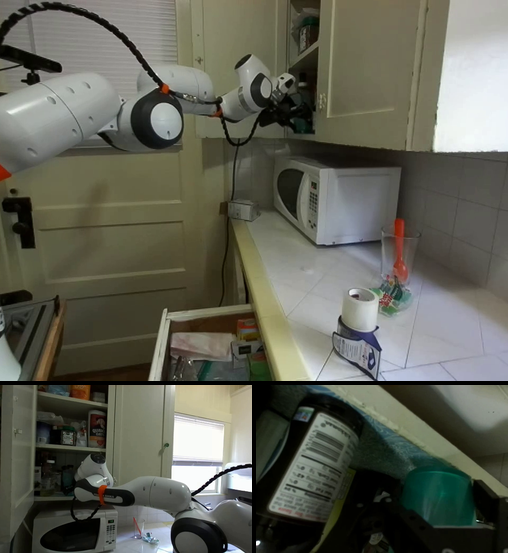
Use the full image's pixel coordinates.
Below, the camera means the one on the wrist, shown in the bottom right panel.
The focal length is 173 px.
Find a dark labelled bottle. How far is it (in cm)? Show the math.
Position in the image: (315, 461)
Opposite edges: (283, 520), (333, 397)
Span in pixels = sqrt((333 - 283)^2 + (520 - 397)^2) = 133 px
Real span ≈ 7.7 cm
Distance from the camera = focal length * real span / span in pixels = 173 * 7.7 / 133 = 10.0 cm
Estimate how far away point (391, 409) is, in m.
0.127
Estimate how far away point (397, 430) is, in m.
0.134
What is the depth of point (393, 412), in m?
0.129
